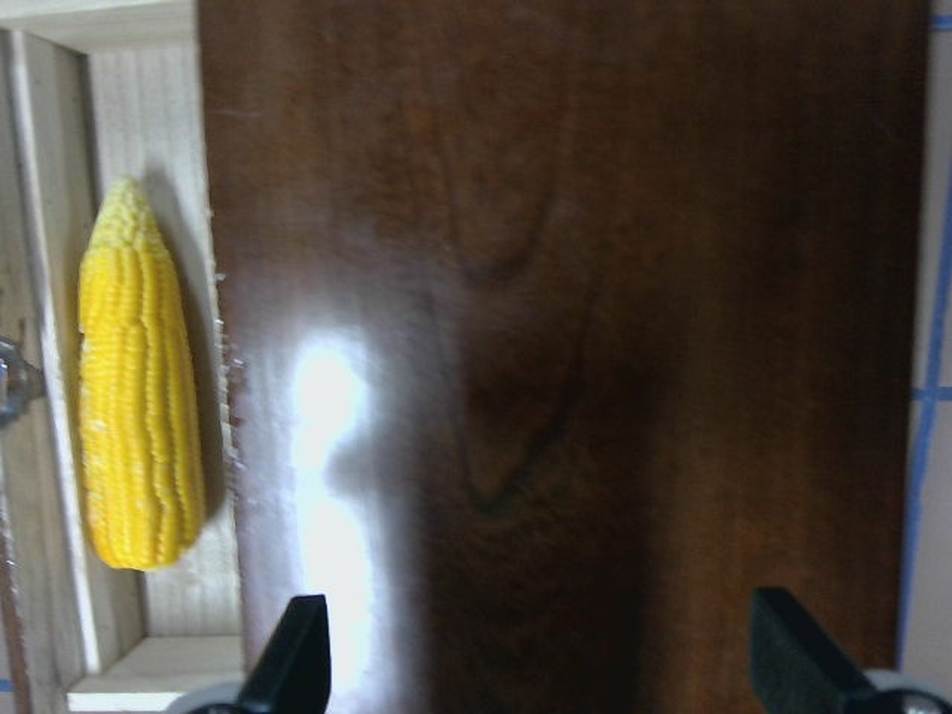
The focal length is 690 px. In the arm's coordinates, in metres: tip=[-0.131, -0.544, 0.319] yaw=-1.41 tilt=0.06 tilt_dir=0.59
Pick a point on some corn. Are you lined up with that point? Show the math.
Corn: at (143, 499)
Going straight down, the gripper lands at: (521, 491)
Offset right in the picture: about -0.174 m
Offset up in the picture: about -0.013 m
Picture right, in the arm's axes = (cos(yaw), sin(yaw)) = (cos(-1.41), sin(-1.41)) = (0.160, -0.987)
Picture up, in the arm's axes = (-sin(yaw), cos(yaw)) = (0.987, 0.160)
Move = offset right * picture right + offset up * picture up = -0.174 * (0.160, -0.987) + (-0.013) * (0.987, 0.160) = (-0.041, 0.170) m
New position = tip + move = (-0.131, -0.544) + (-0.041, 0.170) = (-0.172, -0.374) m
Length of the move = sqrt((-0.041)^2 + 0.170^2) = 0.175 m
Lined up (within 0.02 m)? 0.175 >= 0.02, so no
